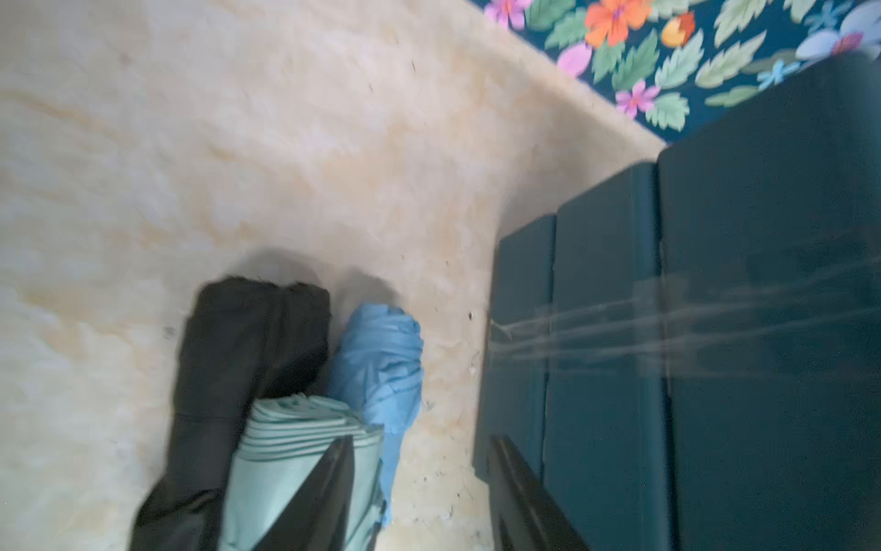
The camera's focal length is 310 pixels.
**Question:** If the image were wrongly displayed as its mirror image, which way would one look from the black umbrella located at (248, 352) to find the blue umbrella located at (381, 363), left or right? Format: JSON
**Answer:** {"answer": "left"}

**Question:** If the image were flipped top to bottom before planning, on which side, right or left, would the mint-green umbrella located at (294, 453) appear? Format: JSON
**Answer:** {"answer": "left"}

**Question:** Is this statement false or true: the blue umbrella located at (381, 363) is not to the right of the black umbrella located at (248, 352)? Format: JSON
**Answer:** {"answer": "false"}

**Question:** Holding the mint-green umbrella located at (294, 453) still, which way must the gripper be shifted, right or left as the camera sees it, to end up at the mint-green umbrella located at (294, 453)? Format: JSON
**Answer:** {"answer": "left"}

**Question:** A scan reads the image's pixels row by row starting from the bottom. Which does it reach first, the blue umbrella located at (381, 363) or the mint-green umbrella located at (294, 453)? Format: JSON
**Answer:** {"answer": "the mint-green umbrella"}

